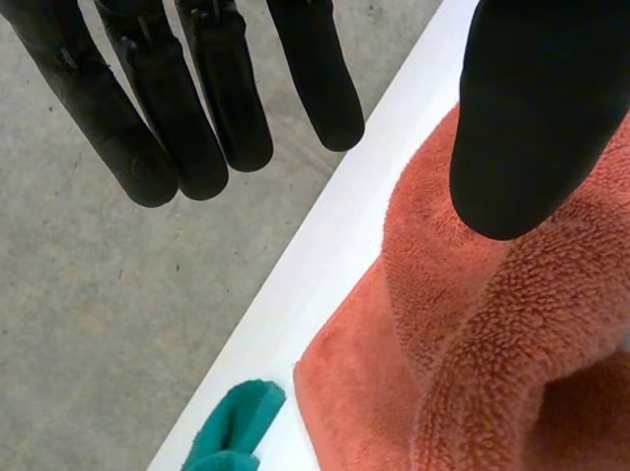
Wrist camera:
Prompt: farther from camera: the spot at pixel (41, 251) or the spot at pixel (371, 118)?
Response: The spot at pixel (371, 118)

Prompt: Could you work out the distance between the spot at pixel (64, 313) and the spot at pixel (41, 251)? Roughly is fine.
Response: 3 inches

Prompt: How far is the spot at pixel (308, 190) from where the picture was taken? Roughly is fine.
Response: 26 inches

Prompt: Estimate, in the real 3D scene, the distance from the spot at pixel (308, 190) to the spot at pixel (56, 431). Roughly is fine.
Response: 16 inches

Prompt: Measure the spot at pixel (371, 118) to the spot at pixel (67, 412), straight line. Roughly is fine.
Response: 20 inches

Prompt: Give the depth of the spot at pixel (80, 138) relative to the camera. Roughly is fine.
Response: 22 inches

